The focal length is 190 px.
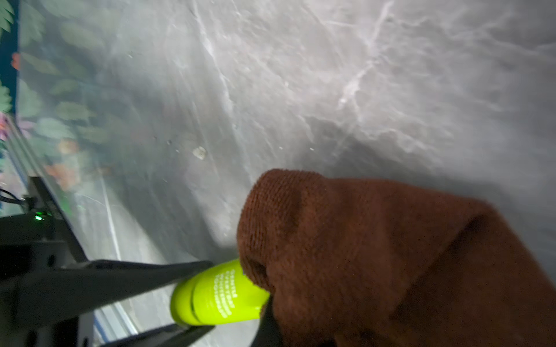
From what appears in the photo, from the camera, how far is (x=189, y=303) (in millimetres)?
117

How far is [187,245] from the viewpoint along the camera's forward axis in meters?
0.14

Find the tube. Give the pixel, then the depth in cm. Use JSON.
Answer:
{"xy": [219, 295], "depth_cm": 10.5}

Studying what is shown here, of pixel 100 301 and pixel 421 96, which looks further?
pixel 100 301

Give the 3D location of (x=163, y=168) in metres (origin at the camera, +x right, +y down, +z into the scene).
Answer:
(-0.093, -0.001, 0.148)

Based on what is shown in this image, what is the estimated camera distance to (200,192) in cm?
13.0

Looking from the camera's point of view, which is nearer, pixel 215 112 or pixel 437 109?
pixel 437 109

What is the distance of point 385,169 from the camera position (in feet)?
0.26

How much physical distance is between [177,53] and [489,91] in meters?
0.16

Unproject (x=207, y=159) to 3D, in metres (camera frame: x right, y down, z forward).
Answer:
(-0.049, -0.006, 0.125)

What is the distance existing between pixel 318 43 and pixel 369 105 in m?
0.04

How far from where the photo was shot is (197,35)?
119mm

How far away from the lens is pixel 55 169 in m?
0.26

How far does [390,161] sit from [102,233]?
28.0 centimetres

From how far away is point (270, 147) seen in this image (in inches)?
4.02

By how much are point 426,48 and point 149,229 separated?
0.687 feet

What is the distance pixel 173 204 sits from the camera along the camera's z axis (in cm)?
14.5

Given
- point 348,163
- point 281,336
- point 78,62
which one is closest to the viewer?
point 281,336

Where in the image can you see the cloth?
(360, 255)
